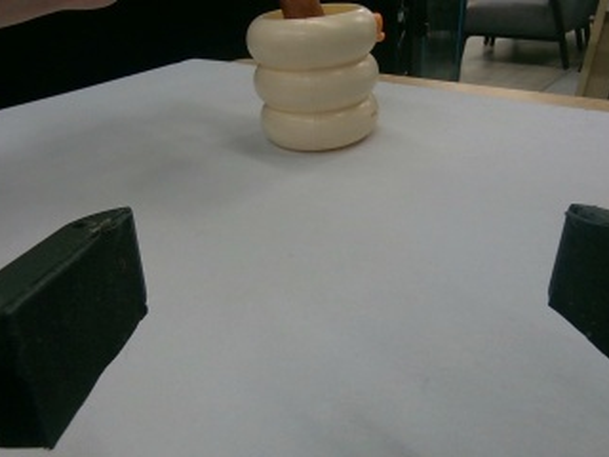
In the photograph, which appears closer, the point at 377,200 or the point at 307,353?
the point at 307,353

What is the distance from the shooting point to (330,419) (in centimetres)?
14.7

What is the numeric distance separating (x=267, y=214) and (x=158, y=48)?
0.725 m

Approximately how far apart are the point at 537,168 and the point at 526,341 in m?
0.163

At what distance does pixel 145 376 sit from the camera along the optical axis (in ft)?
0.566

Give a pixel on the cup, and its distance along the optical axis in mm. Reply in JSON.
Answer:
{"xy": [314, 77], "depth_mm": 305}

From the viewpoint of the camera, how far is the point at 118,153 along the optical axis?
38.3 centimetres

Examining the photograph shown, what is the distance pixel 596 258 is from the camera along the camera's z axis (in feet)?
0.253

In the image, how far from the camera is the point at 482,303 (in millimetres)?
183

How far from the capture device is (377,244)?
229 millimetres

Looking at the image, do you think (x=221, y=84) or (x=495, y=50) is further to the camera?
(x=495, y=50)

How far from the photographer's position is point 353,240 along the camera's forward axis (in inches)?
9.25

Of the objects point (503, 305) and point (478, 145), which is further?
point (478, 145)

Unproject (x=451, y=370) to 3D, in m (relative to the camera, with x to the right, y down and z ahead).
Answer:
(0.057, 0.055, 0.157)

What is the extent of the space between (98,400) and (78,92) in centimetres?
56.4

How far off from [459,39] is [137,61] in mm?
1663

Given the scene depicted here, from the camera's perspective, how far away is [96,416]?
16.0 cm

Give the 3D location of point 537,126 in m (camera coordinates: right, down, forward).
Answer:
(0.195, -0.085, 0.339)
